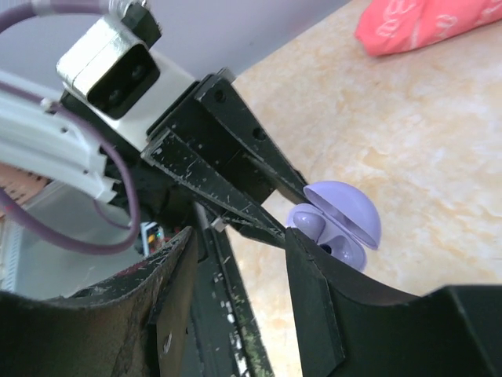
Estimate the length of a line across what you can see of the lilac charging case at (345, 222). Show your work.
Actual span ≈ 4.6 cm
Endpoints: (306, 196), (379, 245)
Apparent span = sqrt((379 - 306)^2 + (245 - 196)^2) = 88 px
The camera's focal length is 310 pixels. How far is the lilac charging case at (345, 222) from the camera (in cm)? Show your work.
Depth = focal length * actual span / apparent span = 310 * 4.6 / 88 = 16.2 cm
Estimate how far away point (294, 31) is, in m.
0.672
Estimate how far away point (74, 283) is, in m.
0.574
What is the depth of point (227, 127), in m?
0.187
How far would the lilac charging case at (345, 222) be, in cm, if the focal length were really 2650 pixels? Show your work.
Depth = focal length * actual span / apparent span = 2650 * 4.6 / 88 = 138.5 cm
